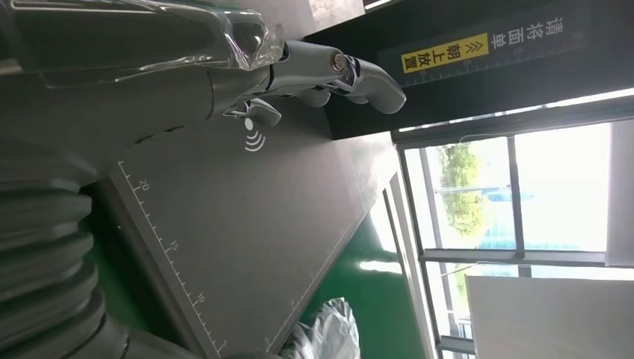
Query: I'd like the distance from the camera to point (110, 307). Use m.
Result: about 0.167 metres
